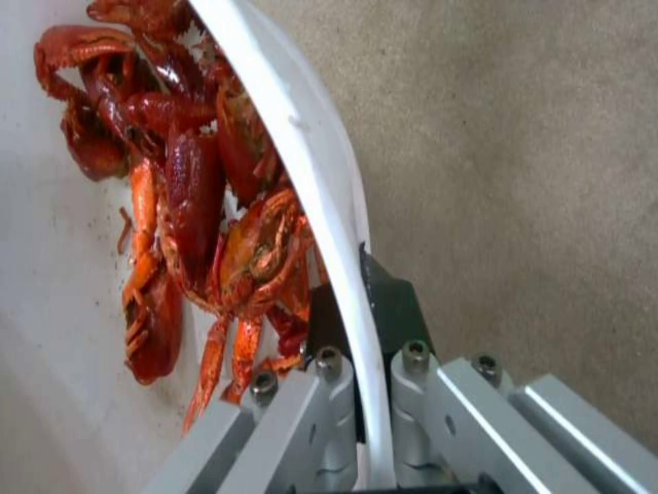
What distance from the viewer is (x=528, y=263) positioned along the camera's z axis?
24.20 inches

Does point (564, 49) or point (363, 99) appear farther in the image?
point (363, 99)

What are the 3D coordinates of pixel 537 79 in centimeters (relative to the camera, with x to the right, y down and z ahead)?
(35.5, -21.6, 56.5)

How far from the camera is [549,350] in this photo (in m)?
0.62

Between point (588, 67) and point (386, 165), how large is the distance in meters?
0.36

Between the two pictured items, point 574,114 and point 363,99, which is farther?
point 363,99

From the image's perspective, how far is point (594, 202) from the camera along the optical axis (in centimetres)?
55.0

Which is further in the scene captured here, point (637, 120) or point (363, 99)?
point (363, 99)

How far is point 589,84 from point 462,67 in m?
0.20

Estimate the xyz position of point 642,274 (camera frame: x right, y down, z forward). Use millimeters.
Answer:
(502, 29, 533)

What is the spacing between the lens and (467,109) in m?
0.63

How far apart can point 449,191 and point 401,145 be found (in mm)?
122

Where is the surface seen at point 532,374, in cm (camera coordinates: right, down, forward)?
(39.0, 18.0, 63.9)

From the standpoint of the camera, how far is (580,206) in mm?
560

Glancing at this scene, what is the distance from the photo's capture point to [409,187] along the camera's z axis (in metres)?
0.71

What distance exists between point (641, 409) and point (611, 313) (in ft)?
0.42

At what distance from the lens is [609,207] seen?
0.54 m

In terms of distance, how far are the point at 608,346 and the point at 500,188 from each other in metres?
0.27

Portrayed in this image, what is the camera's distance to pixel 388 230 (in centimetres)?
75.1

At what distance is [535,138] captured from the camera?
579 millimetres

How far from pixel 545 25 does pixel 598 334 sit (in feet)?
1.32
